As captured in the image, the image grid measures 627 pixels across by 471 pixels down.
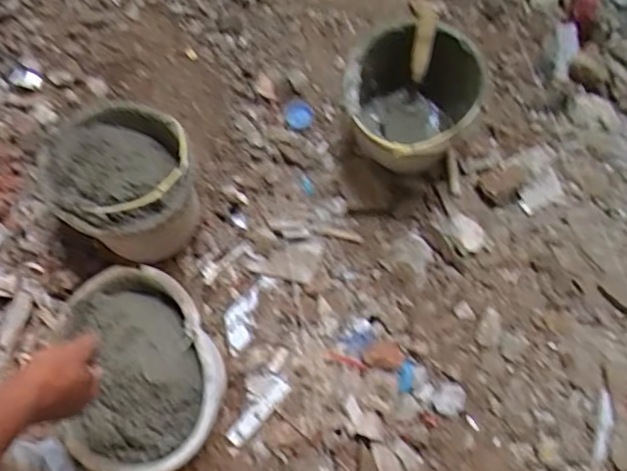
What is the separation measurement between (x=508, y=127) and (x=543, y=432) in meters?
0.630

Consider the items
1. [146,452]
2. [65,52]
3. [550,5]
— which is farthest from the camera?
[550,5]

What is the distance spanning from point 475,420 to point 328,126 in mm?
644

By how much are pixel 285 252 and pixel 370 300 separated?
187 millimetres

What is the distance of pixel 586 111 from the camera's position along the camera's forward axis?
133.0cm

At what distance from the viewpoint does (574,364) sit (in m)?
0.976

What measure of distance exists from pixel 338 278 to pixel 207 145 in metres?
0.393

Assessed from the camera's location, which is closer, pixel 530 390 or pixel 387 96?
pixel 530 390

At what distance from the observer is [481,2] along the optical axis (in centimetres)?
134.7

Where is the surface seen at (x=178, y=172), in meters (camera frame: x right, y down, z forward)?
(-0.199, -0.093, 0.793)

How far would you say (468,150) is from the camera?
44.52 inches

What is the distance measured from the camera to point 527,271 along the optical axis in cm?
103.8

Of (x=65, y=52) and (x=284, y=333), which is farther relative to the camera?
(x=65, y=52)

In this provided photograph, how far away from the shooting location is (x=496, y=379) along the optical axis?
959mm

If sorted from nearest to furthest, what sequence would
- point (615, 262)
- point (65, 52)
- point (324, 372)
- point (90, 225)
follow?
point (90, 225) → point (324, 372) → point (615, 262) → point (65, 52)

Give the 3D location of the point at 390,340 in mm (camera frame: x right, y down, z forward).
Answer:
(140, 191, 980)

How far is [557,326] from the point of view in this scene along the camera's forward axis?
3.262ft

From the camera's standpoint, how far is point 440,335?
0.976 metres

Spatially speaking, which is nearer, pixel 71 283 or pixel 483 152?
pixel 71 283

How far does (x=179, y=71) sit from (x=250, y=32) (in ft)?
0.624

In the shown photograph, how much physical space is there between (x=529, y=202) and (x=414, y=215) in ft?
0.814

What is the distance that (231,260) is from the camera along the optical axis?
103.2 centimetres

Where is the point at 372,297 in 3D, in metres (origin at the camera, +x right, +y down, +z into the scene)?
(0.111, 0.116, 1.008)
